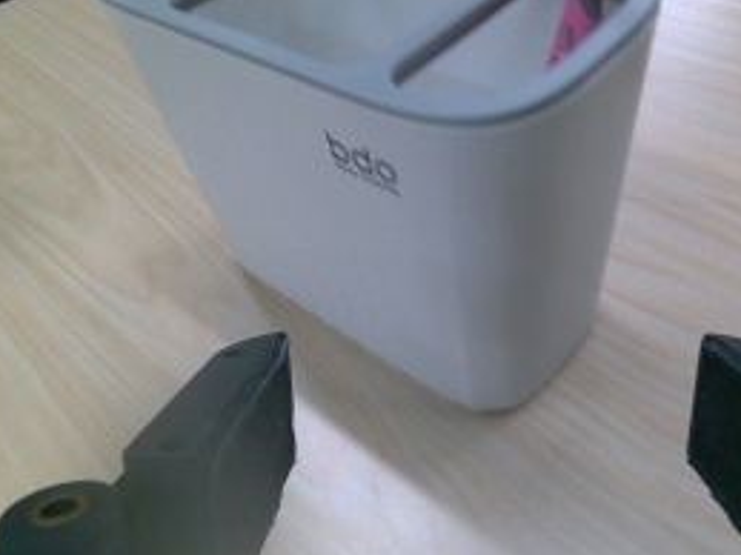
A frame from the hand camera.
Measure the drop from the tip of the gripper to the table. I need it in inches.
Approx. 3.3 inches

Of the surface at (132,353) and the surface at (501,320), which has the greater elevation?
The surface at (501,320)

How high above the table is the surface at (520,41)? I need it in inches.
Approx. 3.6 inches

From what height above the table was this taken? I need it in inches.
Approx. 7.0 inches

